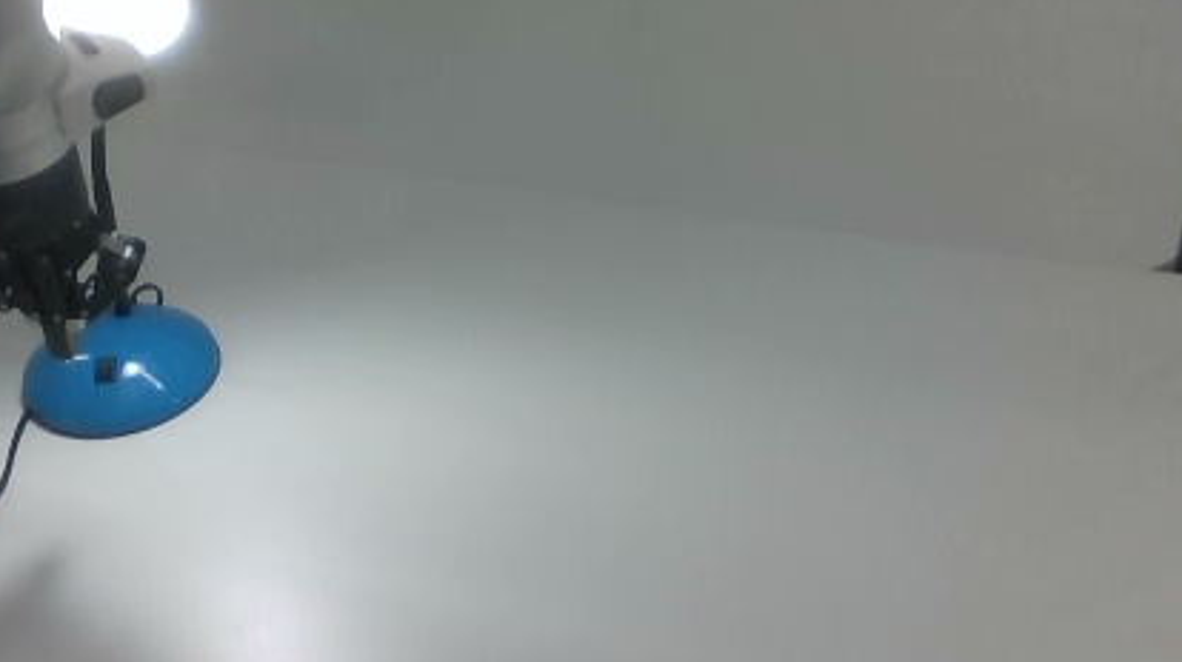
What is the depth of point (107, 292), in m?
1.019
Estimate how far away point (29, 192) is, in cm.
94.0
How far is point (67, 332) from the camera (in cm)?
106.2
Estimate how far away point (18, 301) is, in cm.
104.8
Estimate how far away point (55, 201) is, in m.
0.956
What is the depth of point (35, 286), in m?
1.033
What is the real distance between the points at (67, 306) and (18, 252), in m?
0.049
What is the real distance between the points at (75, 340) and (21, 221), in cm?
13.6
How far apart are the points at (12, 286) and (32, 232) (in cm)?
7.5
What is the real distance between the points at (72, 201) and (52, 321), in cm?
11.2
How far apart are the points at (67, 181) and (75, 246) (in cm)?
5.1
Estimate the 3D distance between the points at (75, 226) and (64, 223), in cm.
1.5
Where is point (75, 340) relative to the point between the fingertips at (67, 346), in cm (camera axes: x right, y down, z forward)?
0.8, -0.4, -1.7
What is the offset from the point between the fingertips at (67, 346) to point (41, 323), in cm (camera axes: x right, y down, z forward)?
-1.1, -1.5, -2.3
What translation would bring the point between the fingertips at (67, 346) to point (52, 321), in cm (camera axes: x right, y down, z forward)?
-0.3, -1.7, -3.2
